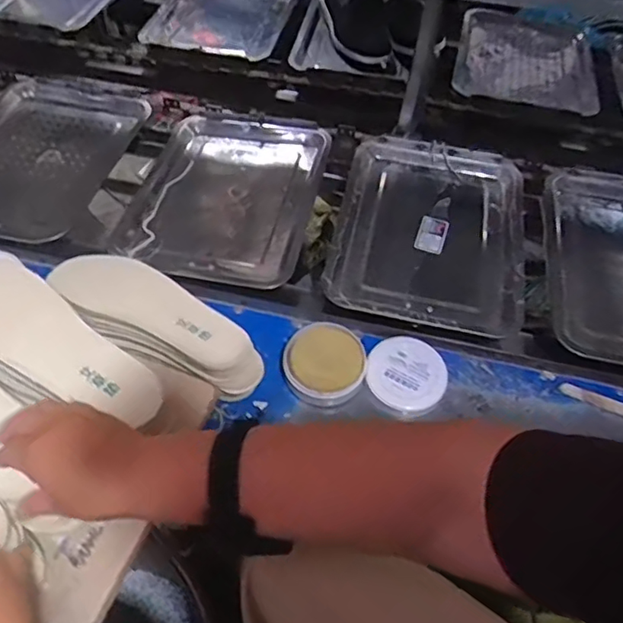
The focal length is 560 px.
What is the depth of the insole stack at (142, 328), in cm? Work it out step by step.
Opposite edges: (65, 260), (255, 389)
Real size ~ 27.6 cm
Size in the image = sqrt((255 - 65)**2 + (389 - 260)**2) = 230 px
Distance from the camera = focal length * real size / size in the image = 560 * 27.6 / 230 = 67.2 cm
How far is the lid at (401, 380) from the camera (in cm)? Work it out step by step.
Opposite edges: (365, 375), (448, 375)
Real size ~ 10.7 cm
Size in the image = 448 - 365 = 83 px
Distance from the camera = focal length * real size / size in the image = 560 * 10.7 / 83 = 72.2 cm
